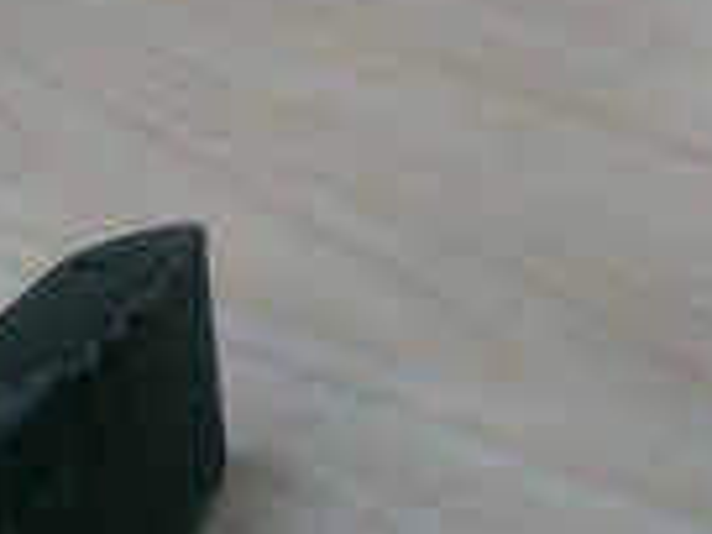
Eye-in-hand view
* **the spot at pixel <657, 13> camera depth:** 14 centimetres
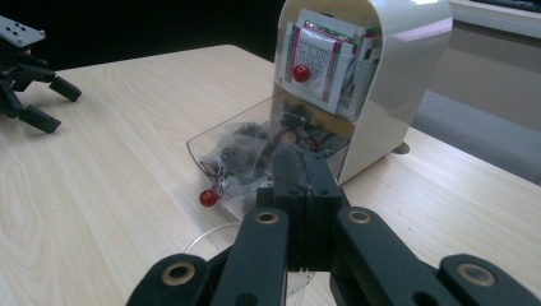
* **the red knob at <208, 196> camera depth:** 27 centimetres
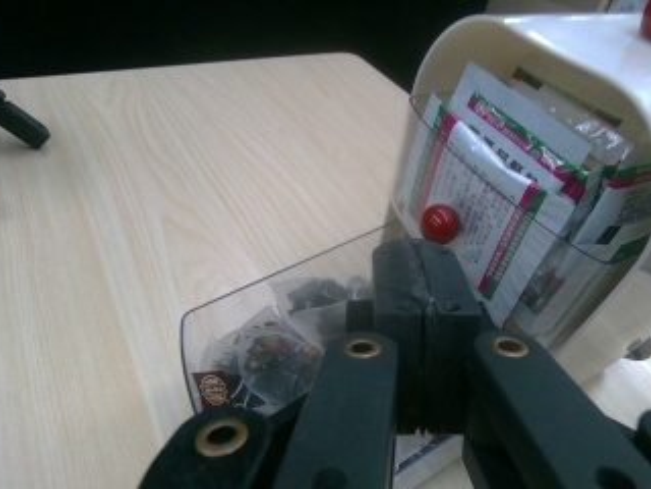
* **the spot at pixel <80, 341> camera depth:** 29 centimetres
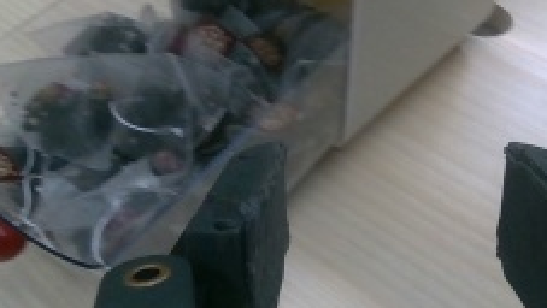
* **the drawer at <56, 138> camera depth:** 22 centimetres
